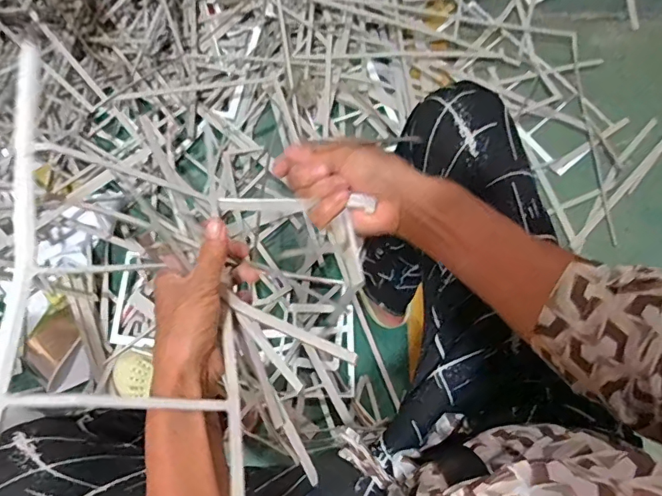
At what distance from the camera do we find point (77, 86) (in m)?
0.958

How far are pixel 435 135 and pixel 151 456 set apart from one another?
14.41 inches

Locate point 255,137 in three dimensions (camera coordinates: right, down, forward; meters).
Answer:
(-0.150, -0.210, 0.971)

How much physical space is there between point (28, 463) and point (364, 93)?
2.781 ft

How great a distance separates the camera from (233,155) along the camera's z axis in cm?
94.5

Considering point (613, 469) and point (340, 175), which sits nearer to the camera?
point (613, 469)

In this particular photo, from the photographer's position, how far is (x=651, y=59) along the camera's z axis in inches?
44.15

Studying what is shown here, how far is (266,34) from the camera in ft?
3.375

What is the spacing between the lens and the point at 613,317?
33.1cm

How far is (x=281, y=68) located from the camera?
1.009m

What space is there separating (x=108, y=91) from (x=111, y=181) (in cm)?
18.5

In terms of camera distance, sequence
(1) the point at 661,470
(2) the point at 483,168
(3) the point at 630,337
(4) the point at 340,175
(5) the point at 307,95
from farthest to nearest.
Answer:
(5) the point at 307,95 → (2) the point at 483,168 → (4) the point at 340,175 → (3) the point at 630,337 → (1) the point at 661,470

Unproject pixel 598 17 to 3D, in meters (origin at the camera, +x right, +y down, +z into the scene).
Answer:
(0.583, -0.499, 1.156)

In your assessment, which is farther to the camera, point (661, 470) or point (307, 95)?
point (307, 95)

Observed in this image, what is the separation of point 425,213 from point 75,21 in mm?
917

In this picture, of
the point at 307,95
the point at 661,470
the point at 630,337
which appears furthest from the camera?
the point at 307,95

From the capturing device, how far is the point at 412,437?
431mm

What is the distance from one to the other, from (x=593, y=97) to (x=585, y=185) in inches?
8.35

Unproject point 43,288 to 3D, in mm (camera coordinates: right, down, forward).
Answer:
(-491, 71, 810)

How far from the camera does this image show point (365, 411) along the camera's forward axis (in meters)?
0.796

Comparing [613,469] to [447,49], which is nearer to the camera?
[613,469]

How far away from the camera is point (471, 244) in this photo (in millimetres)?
381

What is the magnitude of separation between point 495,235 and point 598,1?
3.532ft
